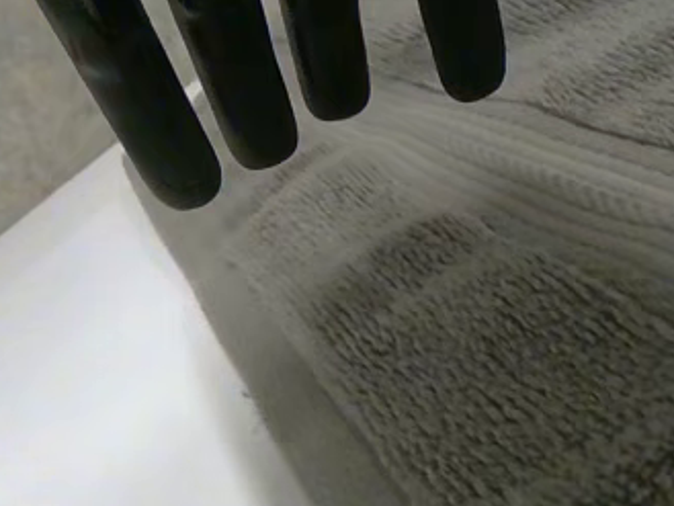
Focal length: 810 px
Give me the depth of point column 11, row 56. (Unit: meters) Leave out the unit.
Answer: 0.560
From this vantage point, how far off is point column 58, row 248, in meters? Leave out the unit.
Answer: 0.485
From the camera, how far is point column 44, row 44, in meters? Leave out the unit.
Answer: 0.565
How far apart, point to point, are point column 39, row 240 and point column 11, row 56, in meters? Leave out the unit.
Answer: 0.131
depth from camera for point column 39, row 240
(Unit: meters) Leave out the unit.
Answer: 0.518
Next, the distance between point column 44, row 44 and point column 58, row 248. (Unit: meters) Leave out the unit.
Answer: 0.161
